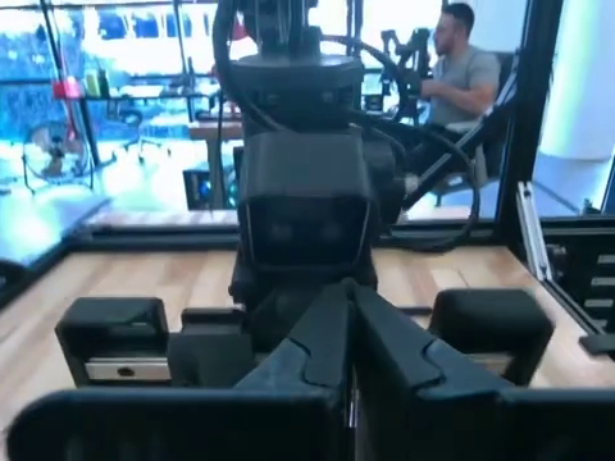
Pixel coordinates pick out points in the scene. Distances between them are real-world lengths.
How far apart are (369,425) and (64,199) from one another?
13.745ft

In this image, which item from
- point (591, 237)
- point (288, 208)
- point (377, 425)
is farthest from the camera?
point (591, 237)

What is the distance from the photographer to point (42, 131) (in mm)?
4046

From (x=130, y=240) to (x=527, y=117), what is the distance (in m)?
0.66

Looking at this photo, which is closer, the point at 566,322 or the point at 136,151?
the point at 566,322

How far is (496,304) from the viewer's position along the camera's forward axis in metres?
0.16

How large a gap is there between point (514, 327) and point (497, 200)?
1.832 ft

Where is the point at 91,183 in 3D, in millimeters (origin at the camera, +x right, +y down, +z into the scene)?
(-2037, -441, 3930)

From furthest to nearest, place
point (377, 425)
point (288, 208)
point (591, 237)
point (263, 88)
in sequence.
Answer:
point (591, 237) → point (263, 88) → point (288, 208) → point (377, 425)

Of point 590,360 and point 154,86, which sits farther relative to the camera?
point 154,86

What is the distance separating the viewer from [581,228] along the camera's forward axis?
26.49 inches

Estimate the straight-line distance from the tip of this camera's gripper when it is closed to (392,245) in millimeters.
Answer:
583

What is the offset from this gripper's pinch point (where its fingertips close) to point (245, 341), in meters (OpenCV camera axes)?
(-0.035, 0.021, 0.046)

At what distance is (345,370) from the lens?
0.219 feet

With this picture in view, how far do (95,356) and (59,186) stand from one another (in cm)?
451.8

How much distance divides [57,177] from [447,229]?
4290mm

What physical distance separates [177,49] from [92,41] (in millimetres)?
773

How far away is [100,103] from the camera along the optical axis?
13.180ft

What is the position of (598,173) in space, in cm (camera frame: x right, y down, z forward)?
(233.9, -45.8, 327.4)

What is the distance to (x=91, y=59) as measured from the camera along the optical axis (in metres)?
3.83

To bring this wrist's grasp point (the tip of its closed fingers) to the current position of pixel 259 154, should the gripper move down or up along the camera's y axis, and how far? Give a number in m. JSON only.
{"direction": "up", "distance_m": 0.049}

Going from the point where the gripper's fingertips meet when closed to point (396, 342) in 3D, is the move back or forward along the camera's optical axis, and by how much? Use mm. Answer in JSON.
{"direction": "back", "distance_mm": 36}

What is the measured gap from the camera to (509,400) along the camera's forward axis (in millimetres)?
37

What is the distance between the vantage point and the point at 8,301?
56.8cm

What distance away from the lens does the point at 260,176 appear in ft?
0.49

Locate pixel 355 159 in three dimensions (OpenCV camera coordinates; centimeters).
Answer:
(1.8, -2.7, 15.8)
